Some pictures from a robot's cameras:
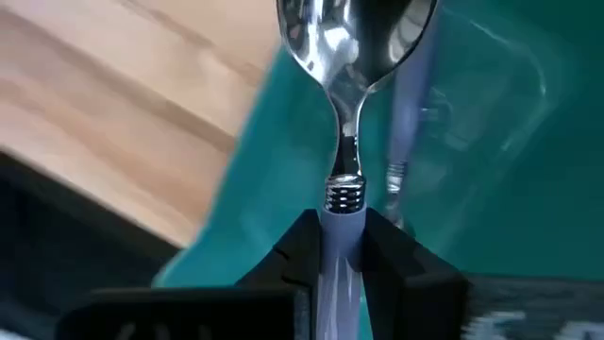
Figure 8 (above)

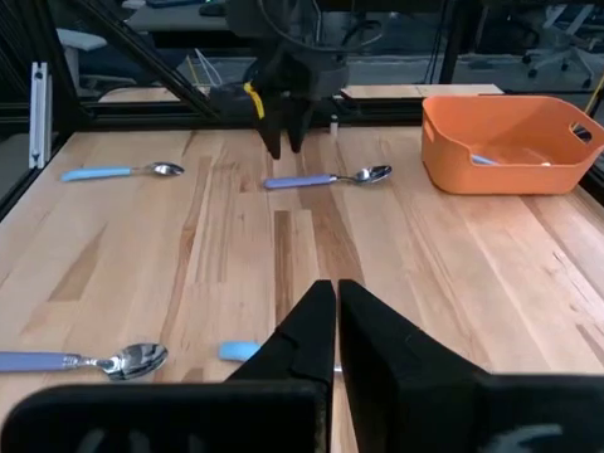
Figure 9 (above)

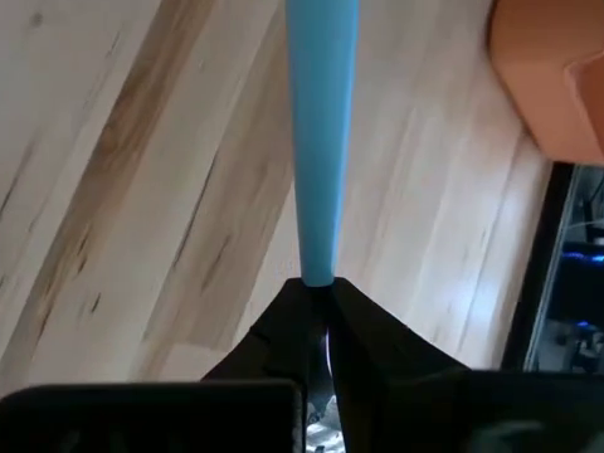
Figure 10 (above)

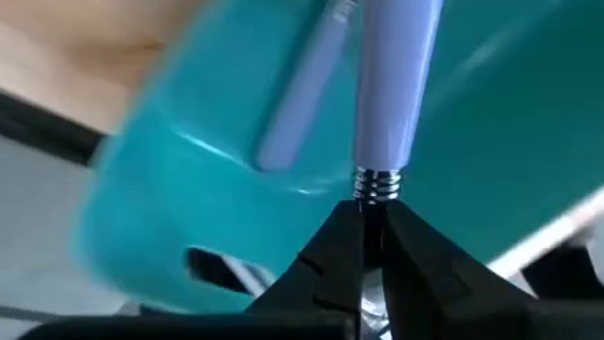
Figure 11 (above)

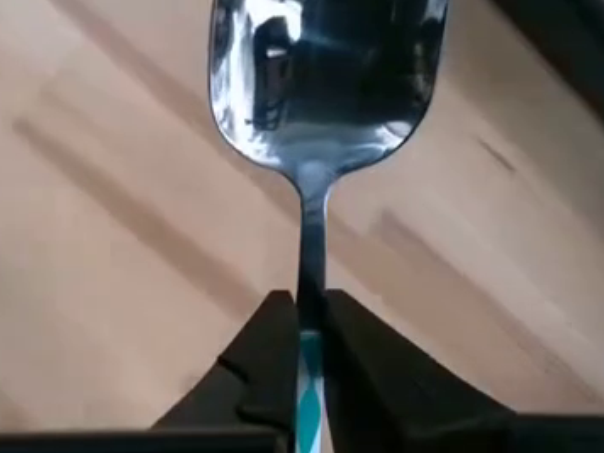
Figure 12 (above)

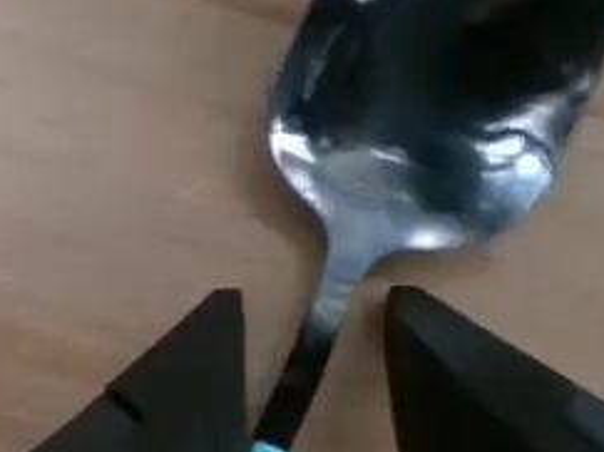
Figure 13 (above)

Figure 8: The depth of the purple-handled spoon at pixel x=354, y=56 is 8.3 cm.
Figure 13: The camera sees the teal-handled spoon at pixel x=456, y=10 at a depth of 9.3 cm.
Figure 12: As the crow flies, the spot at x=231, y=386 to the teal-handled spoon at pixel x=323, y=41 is 6.3 cm.
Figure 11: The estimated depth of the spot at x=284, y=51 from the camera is 18.5 cm.
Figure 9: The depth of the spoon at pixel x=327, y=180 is 53.3 cm.
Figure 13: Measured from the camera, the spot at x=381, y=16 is 9.3 cm away.
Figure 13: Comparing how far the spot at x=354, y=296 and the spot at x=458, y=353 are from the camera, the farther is the spot at x=354, y=296.
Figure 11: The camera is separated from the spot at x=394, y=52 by 7.7 cm.
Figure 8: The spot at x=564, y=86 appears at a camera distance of 15.1 cm.
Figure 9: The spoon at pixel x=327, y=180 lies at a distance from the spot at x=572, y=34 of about 368.3 cm.
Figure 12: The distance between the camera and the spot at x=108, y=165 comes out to 19.3 cm.
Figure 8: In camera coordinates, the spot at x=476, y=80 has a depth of 15.6 cm.
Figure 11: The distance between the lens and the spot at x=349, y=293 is 6.3 cm.
